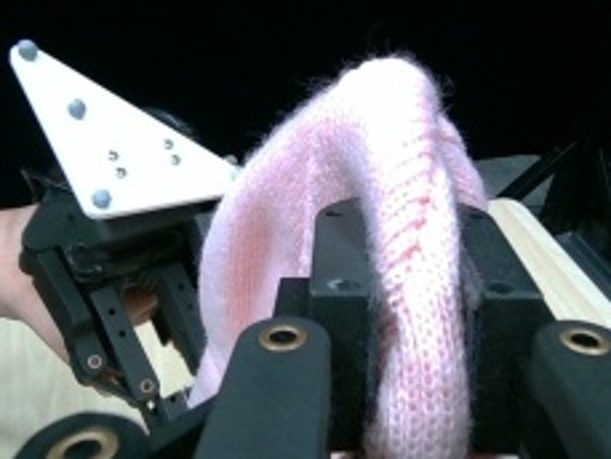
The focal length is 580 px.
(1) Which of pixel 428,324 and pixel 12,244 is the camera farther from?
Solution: Pixel 12,244.
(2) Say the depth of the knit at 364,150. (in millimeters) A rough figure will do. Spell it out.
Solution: Ninety-three millimetres.
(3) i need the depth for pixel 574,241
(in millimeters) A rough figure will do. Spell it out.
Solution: One thousand six hundred forty-seven millimetres.
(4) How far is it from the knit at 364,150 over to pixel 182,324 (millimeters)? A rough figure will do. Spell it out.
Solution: One hundred seventy-nine millimetres.
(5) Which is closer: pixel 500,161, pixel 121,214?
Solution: Pixel 121,214.
